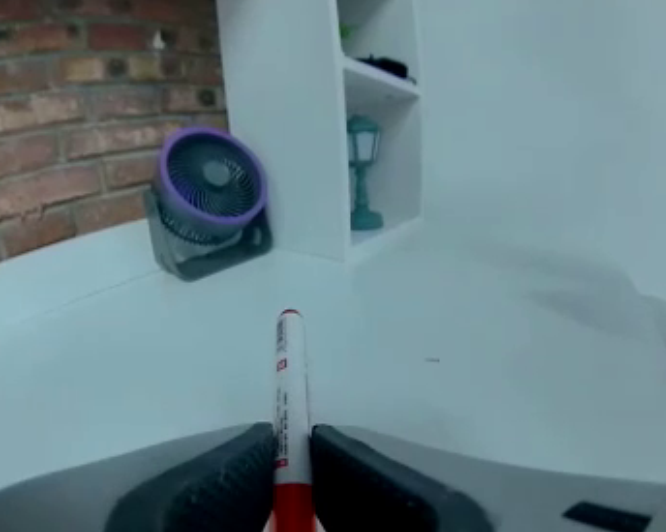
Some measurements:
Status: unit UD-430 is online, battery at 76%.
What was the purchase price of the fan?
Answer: The photo cannot show that.
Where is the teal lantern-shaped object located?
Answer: On a white shelf.
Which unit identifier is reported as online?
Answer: UD-430
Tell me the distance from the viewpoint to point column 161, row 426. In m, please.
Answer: 0.145m.
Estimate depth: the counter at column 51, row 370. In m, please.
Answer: 0.175m.
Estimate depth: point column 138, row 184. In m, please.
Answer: 0.417m.
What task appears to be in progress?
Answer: The gripper appears to be holding or grasping a red-and-white marker above a white surface.
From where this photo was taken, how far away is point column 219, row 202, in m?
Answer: 0.351m.
